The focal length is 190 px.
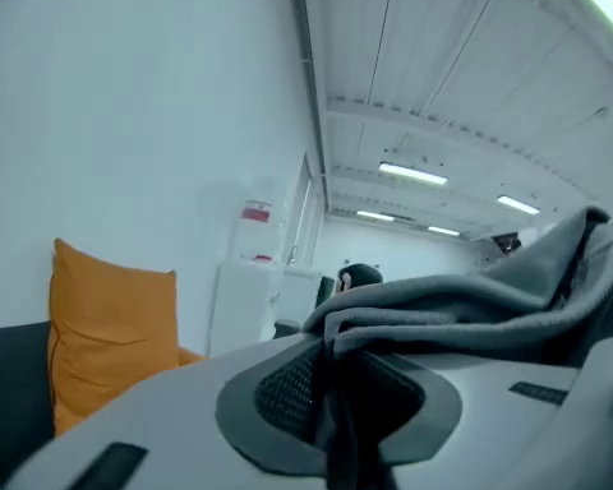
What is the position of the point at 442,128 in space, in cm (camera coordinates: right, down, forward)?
(165.2, -146.9, 180.1)

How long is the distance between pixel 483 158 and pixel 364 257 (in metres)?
3.44

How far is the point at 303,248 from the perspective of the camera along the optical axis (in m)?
3.94

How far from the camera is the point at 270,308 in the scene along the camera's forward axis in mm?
984

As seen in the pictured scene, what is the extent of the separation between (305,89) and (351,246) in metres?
3.82

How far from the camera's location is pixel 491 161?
6.720 ft

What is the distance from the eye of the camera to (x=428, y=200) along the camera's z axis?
153.24 inches

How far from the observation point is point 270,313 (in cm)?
100.0

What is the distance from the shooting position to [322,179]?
4.05 m

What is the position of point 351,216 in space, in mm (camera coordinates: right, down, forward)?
(1200, -771, 4998)

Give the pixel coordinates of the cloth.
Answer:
(491, 294)

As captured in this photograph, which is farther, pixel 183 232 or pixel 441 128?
pixel 441 128

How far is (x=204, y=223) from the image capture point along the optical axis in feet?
2.70

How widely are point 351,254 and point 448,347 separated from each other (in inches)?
195.75

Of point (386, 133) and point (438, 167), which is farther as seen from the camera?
point (438, 167)

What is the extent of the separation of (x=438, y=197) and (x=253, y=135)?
4128mm

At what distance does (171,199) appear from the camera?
2.023 feet

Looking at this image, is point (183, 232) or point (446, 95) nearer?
point (183, 232)
